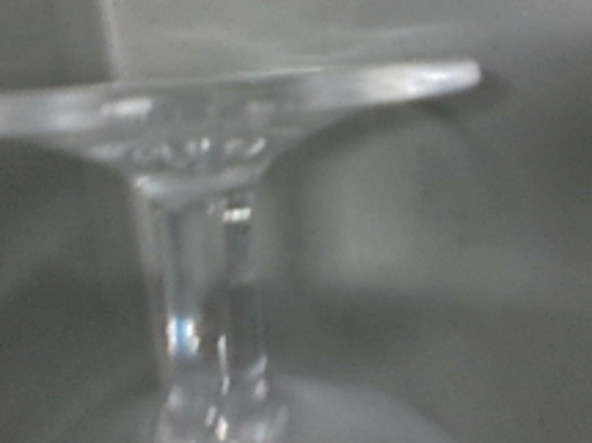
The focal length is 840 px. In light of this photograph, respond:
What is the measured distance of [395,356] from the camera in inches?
5.36

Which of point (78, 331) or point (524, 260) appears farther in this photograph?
point (78, 331)

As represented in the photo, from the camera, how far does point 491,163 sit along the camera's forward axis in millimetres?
120

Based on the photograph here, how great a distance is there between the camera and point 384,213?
13.0 centimetres

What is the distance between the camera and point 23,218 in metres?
0.13

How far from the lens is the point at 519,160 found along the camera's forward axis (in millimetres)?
118

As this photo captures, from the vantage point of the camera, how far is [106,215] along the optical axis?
0.15m

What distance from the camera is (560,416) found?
126 mm

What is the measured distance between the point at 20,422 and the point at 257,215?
0.05m

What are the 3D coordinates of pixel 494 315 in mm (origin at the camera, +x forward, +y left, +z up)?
(126, -30, -14)

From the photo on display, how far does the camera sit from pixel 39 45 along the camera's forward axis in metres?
0.13

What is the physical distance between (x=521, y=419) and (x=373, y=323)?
27 millimetres

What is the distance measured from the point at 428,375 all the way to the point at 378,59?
5.1 centimetres

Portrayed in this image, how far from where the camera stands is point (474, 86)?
0.12m

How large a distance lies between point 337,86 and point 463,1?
2.2 cm

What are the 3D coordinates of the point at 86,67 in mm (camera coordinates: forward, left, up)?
(141, 35, 26)

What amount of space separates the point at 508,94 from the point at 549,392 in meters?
0.04

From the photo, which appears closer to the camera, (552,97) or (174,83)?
(552,97)

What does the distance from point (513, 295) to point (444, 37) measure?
39mm

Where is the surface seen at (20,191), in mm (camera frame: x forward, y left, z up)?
(132, 42, 5)
